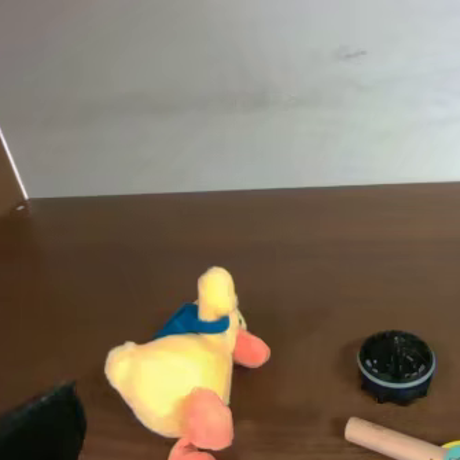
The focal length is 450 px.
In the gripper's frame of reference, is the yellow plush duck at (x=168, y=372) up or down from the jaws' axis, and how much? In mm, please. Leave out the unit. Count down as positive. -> 112
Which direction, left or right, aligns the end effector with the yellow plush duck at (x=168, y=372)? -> left
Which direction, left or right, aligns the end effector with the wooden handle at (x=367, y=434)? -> right
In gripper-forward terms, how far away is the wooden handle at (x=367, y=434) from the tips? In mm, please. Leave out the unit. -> 121
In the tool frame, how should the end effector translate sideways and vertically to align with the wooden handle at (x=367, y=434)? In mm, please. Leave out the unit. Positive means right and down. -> (43, 147)
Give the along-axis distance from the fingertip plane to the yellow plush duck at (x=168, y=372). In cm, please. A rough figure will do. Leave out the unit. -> 14
